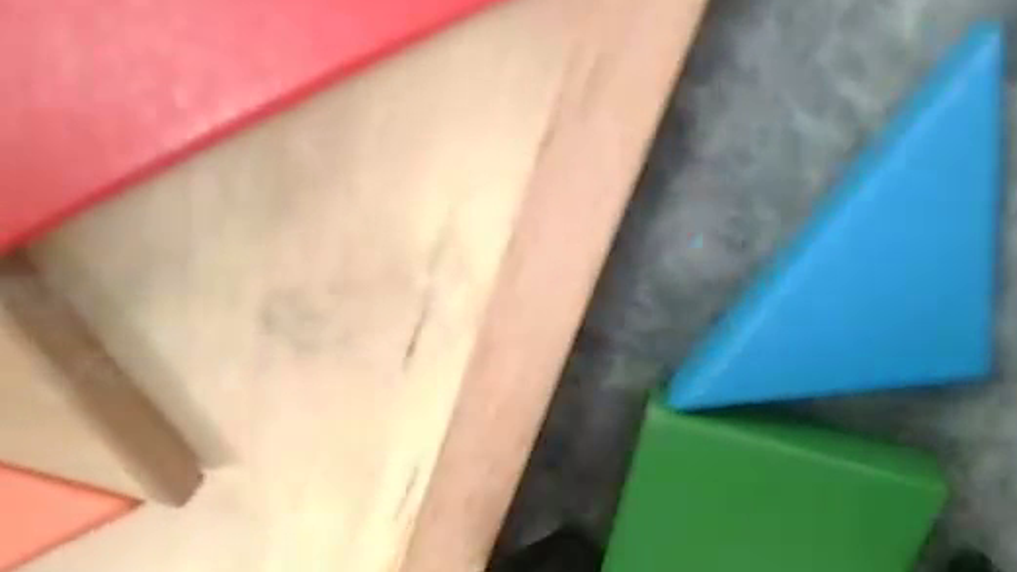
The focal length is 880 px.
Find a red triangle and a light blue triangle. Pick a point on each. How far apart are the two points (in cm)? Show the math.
Red triangle: at (45, 512), depth ≈ 11.3 cm
Light blue triangle: at (879, 297), depth ≈ 9.7 cm
Difference across the image ≈ 10.4 cm
Depth difference = 11.3 − 9.7 = 1.6 cm
Total distance = √(difference across the image² + depth difference²) = √(10.4² + 1.6²) = 10.5 cm
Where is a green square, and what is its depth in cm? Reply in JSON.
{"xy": [766, 545], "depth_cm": 11.0}
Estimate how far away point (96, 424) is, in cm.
10.8
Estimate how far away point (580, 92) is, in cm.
8.6
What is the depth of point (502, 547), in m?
0.12
